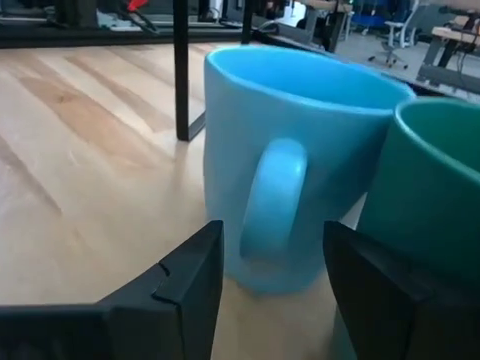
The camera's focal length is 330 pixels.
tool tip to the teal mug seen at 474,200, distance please 59 mm
